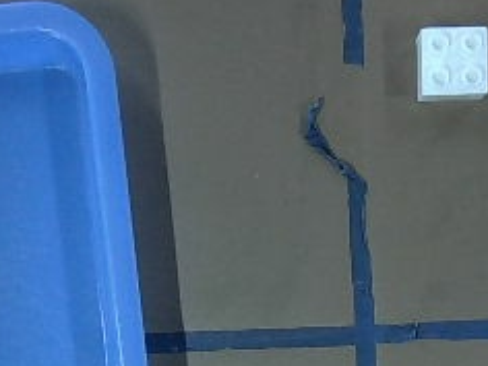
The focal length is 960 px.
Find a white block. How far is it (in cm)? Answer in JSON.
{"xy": [453, 52], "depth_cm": 45.6}
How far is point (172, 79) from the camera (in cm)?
47.6
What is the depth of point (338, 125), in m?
0.48
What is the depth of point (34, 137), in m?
0.48
